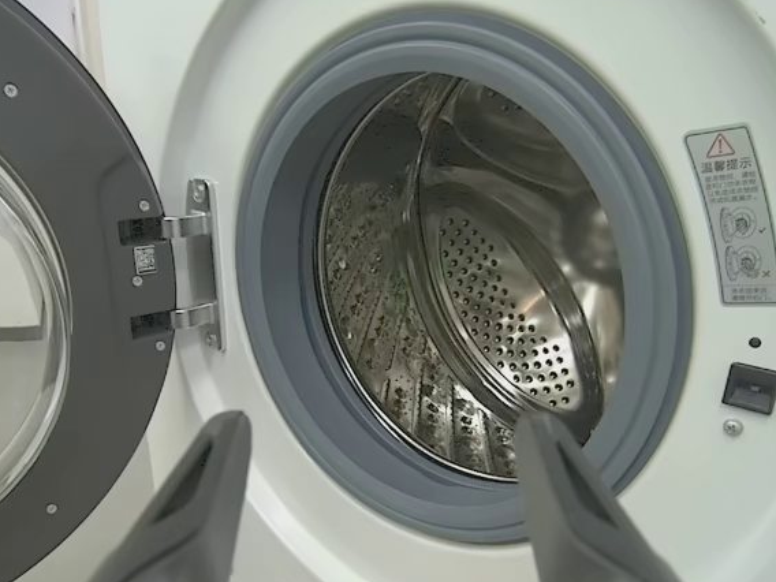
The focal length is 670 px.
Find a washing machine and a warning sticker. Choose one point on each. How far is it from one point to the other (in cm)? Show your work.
Washing machine: at (601, 130), depth ≈ 33.3 cm
Warning sticker: at (723, 155), depth ≈ 30.5 cm
Gap in the image plane ≈ 5.1 cm
Depth gap = 33.3 − 30.5 = 2.8 cm
Distance = √(gap in the image plane² + depth gap²) = √(5.1² + 2.8²) = 5.8 cm
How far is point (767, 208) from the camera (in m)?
0.299
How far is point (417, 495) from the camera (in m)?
0.502
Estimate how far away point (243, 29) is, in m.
0.471
